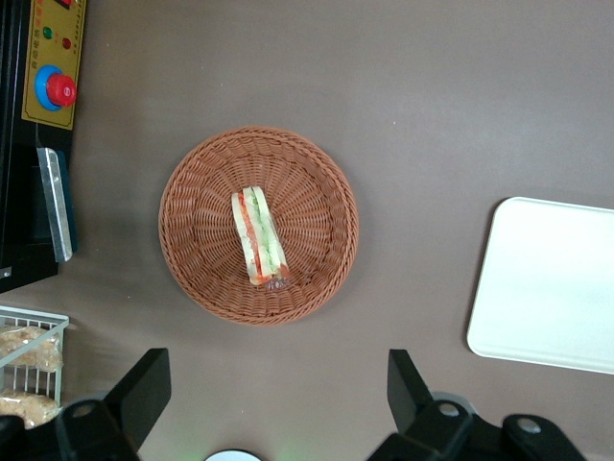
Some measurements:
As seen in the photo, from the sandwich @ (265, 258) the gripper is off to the right.
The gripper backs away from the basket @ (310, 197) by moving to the left.
